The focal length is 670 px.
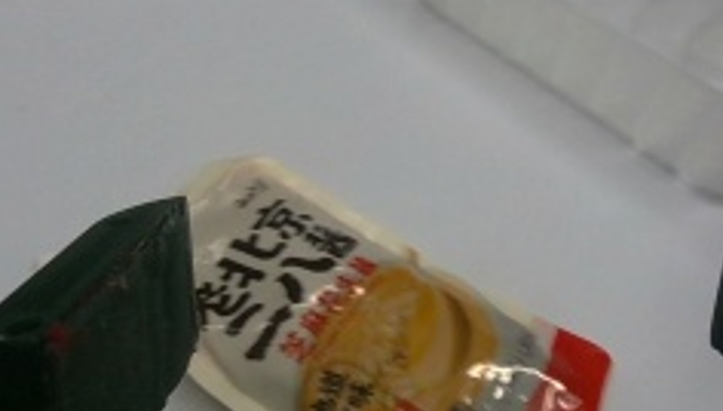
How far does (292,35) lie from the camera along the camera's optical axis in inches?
13.58

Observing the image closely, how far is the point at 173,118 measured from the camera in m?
0.285

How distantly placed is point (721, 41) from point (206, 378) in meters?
0.255

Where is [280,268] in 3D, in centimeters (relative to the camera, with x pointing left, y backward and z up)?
(2.6, -21.4, -2.0)

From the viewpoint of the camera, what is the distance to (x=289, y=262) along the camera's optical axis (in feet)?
0.706

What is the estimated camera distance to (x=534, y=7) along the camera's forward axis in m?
0.322

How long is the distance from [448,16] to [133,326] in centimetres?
32.6

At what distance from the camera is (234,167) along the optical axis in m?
0.253

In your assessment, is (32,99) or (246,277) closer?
(246,277)

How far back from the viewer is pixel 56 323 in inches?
2.59

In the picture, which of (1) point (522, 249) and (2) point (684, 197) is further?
(2) point (684, 197)

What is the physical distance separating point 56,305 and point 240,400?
12.9 cm

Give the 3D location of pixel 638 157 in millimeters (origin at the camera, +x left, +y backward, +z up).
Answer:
(-135, -316, 23)

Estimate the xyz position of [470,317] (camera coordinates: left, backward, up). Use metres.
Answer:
(-0.035, -0.214, -0.036)

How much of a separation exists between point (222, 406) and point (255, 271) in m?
0.042

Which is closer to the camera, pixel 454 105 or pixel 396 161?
pixel 396 161

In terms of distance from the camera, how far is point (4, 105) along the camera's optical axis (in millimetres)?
275

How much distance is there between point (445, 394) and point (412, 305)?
0.030 meters

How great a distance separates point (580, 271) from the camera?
26.0 cm

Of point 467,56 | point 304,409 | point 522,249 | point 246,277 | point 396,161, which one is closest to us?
point 304,409

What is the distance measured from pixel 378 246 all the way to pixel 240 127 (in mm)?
94

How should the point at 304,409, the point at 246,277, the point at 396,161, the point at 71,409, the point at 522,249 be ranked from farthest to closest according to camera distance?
the point at 396,161 > the point at 522,249 > the point at 246,277 > the point at 304,409 > the point at 71,409

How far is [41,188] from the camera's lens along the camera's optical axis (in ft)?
0.811
